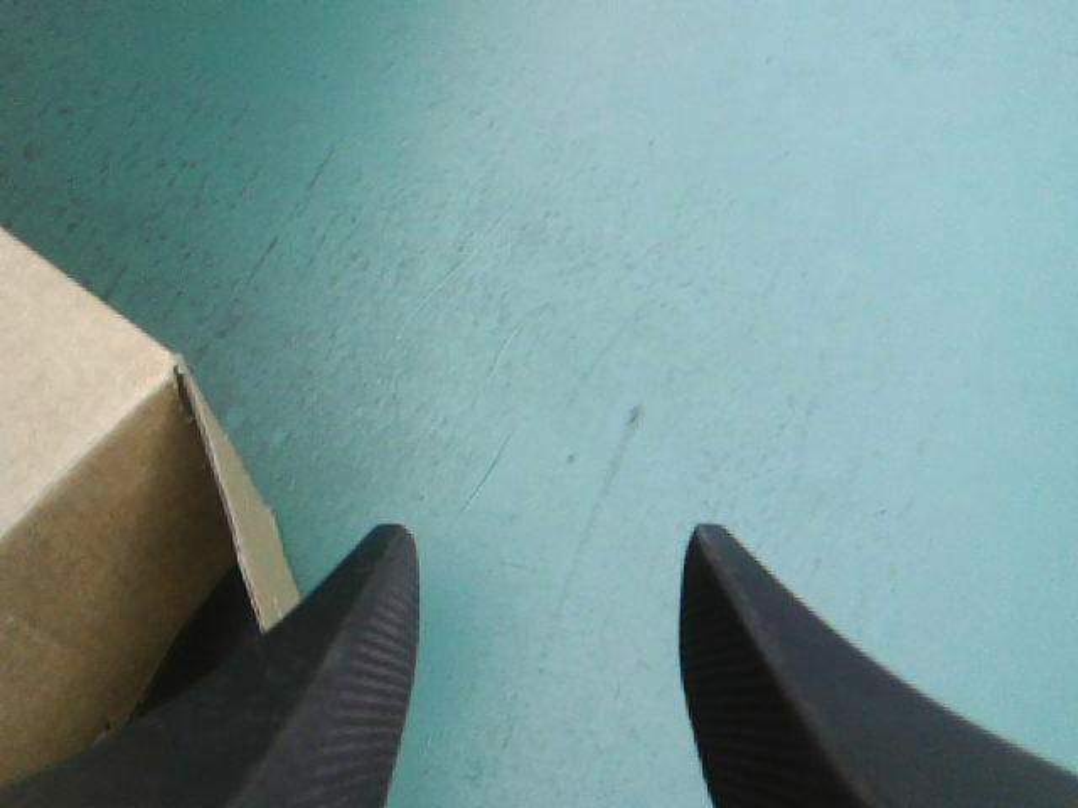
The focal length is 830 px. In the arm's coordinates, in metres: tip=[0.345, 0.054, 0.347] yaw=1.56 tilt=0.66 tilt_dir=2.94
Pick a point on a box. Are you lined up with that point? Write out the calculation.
Box: at (132, 505)
Where the gripper would land, going straight down: (448, 597)
Offset right in the image ≈ -0.087 m
Offset up in the image ≈ 0.019 m
Image right, in the arm's axes = (cos(yaw), sin(yaw)) = (cos(1.56), sin(1.56)) = (0.011, 1.000)
Image up, in the arm's axes = (-sin(yaw), cos(yaw)) = (-1.000, 0.011)
Move = offset right × image right + offset up × image up = -0.087 × (0.011, 1.000) + 0.019 × (-1.000, 0.011) = (-0.020, -0.087) m
Goal = tip + move = (0.345, 0.054) + (-0.020, -0.087) = (0.325, -0.033) m
Distance to move = √((-0.020)² + (-0.087)²) = 0.089 m
Lined up (within 0.02 m)? 0.089 ≥ 0.02, so no
